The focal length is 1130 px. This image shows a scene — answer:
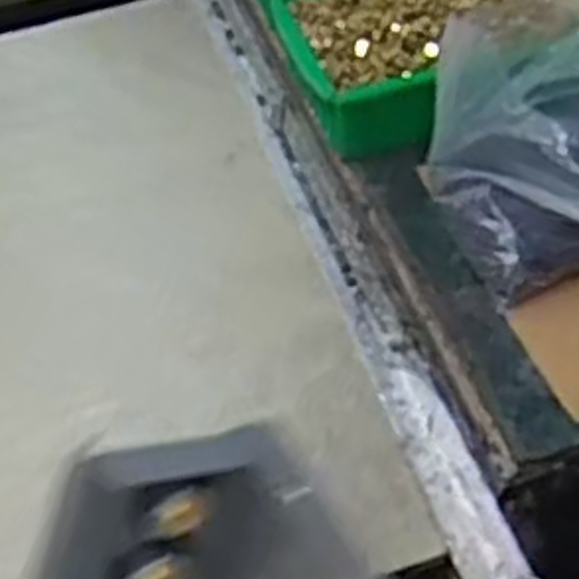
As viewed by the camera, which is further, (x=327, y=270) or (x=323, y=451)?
(x=327, y=270)

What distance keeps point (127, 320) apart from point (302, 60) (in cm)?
26.5

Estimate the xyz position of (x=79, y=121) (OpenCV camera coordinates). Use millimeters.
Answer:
(-196, -157, 1041)

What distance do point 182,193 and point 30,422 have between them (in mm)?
262

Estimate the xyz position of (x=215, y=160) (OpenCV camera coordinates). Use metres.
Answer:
(-0.067, -0.116, 1.010)

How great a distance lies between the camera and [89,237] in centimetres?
94.6

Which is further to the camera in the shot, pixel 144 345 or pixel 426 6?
pixel 426 6

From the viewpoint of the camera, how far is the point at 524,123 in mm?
785

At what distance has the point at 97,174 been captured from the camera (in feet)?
3.269

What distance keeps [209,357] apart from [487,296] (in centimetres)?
20.7

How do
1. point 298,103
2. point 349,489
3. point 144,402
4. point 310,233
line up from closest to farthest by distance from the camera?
point 349,489 → point 144,402 → point 310,233 → point 298,103

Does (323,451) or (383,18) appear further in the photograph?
(383,18)

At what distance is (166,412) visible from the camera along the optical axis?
0.805 m

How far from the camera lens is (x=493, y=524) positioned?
715mm

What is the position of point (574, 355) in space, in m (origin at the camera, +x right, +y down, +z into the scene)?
(0.189, 0.043, 0.763)

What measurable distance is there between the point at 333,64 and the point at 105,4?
36.4 cm

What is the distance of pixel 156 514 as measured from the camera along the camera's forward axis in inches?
18.95

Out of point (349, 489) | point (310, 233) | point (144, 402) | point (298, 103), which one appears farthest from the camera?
point (298, 103)

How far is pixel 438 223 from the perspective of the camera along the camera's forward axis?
0.883 metres

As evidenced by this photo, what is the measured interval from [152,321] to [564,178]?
1.066 feet

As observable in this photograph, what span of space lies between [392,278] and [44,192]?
0.326m

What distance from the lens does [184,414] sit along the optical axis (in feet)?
2.622

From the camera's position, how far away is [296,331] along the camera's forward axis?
2.779 feet
